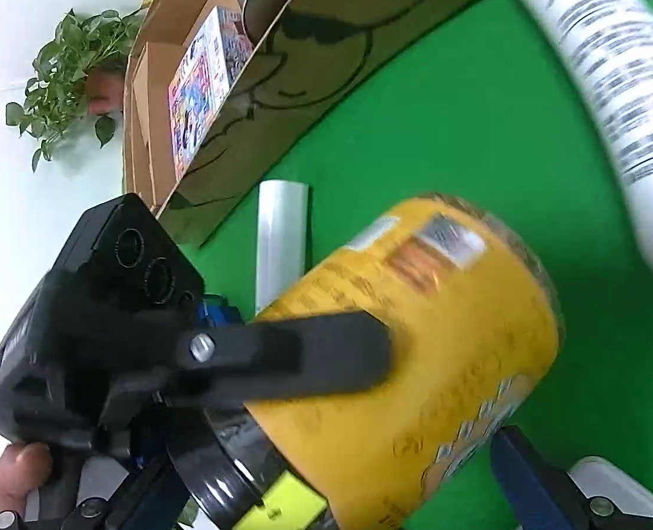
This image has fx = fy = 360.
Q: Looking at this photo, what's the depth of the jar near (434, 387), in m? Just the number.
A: 0.072
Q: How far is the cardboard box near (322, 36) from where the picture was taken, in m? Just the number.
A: 0.148
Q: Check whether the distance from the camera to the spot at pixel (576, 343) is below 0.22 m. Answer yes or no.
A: yes
